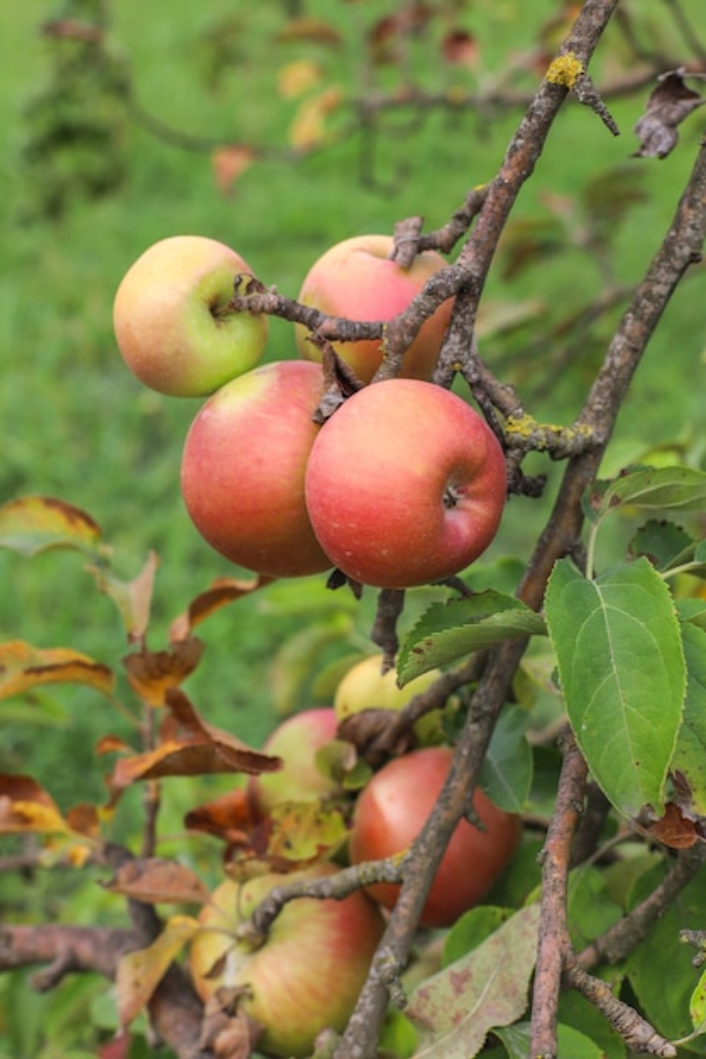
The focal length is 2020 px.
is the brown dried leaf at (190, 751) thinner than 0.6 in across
No
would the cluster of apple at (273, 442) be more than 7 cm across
Yes
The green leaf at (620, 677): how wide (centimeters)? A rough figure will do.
Approximately 4 cm.
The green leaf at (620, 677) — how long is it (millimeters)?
79 mm or so.
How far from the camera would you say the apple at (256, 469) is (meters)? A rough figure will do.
0.70 m from the camera.
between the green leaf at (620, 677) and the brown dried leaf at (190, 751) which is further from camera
The brown dried leaf sits farther back.
